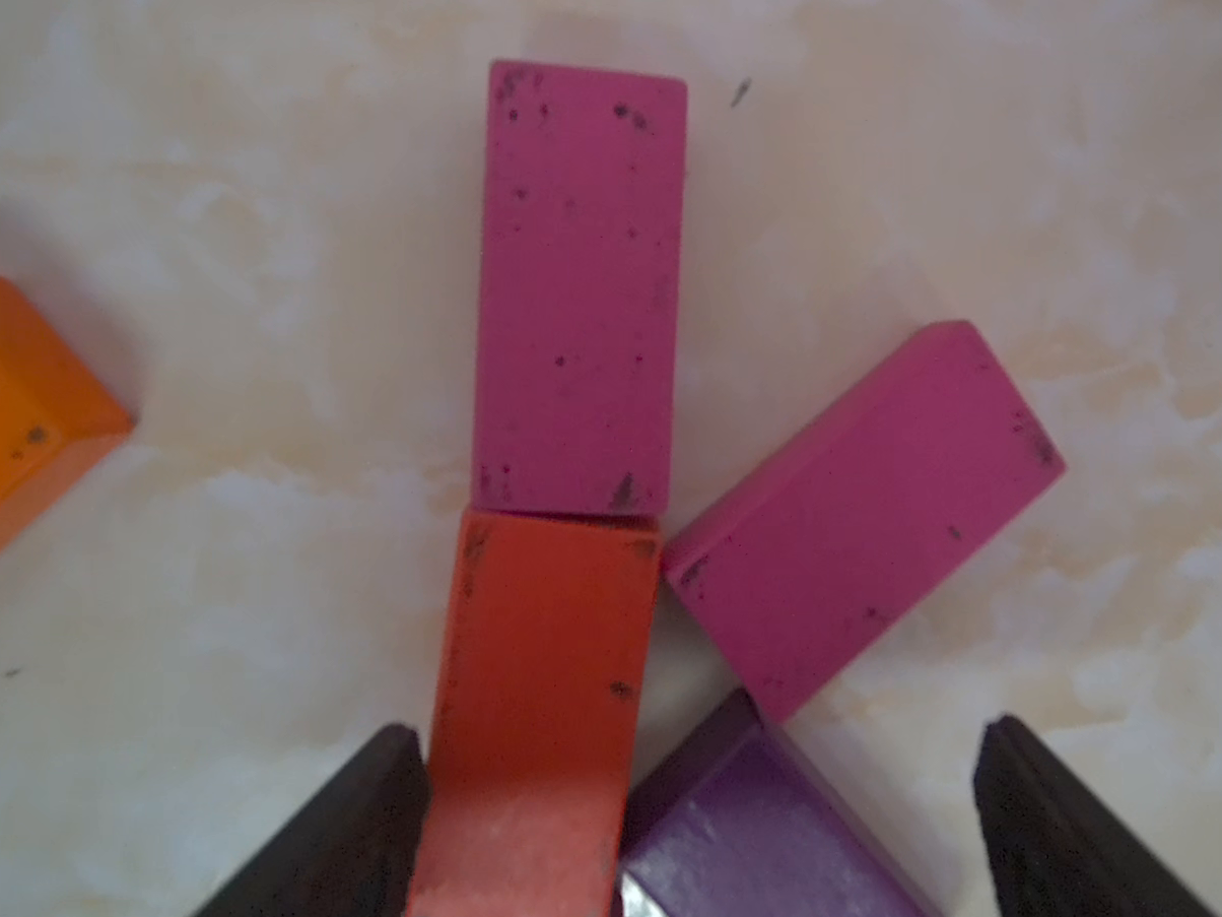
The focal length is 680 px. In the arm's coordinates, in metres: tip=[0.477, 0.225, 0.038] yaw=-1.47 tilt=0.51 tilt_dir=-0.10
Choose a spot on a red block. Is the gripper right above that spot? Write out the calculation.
Red block: pixel (536, 712)
Going straight down, the gripper lands at: (679, 691)
Gap right in the picture ≈ -0.023 m
Gap up in the picture ≈ 0.003 m
Picture right, in the arm's axes = (cos(yaw), sin(yaw)) = (cos(-1.47), sin(-1.47)) = (0.101, -0.995)
Picture up, in the arm's axes = (-sin(yaw), cos(yaw)) = (0.995, 0.101)
Move = gap right × picture right + gap up × picture up = -0.023 × (0.101, -0.995) + 0.003 × (0.995, 0.101) = (0.001, 0.023) m
Goal = tip + move = (0.477, 0.225) + (0.001, 0.023) = (0.478, 0.248) m
Distance to move = √(0.001² + 0.023²) = 0.023 m
Lined up (within 0.02 m)? 0.023 ≥ 0.02, so no
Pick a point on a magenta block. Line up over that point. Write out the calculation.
Magenta block: pixel (581, 288)
Going straight down, the gripper lands at: (679, 691)
Gap right in the picture ≈ -0.017 m
Gap up in the picture ≈ 0.062 m
Picture right, in the arm's axes = (cos(yaw), sin(yaw)) = (cos(-1.47), sin(-1.47)) = (0.101, -0.995)
Picture up, in the arm's axes = (-sin(yaw), cos(yaw)) = (0.995, 0.101)
Move = gap right × picture right + gap up × picture up = -0.017 × (0.101, -0.995) + 0.062 × (0.995, 0.101) = (0.060, 0.023) m
Goal = tip + move = (0.477, 0.225) + (0.060, 0.023) = (0.537, 0.248) m
Distance to move = √(0.060² + 0.023²) = 0.064 m
Lined up already (within 0.02 m)? 0.064 ≥ 0.02, so no
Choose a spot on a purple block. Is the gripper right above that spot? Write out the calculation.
Purple block: pixel (779, 870)
Going straight down, the gripper lands at: (679, 691)
Gap right in the picture ≈ 0.015 m
Gap up in the picture ≈ -0.021 m
Picture right, in the arm's axes = (cos(yaw), sin(yaw)) = (cos(-1.47), sin(-1.47)) = (0.101, -0.995)
Picture up, in the arm's axes = (-sin(yaw), cos(yaw)) = (0.995, 0.101)
Move = gap right × picture right + gap up × picture up = 0.015 × (0.101, -0.995) + (-0.021) × (0.995, 0.101) = (-0.019, -0.017) m
Goal = tip + move = (0.477, 0.225) + (-0.019, -0.017) = (0.458, 0.208) m
Distance to move = √((-0.019)² + (-0.017)²) = 0.025 m
Lined up (within 0.02 m)? 0.025 ≥ 0.02, so no
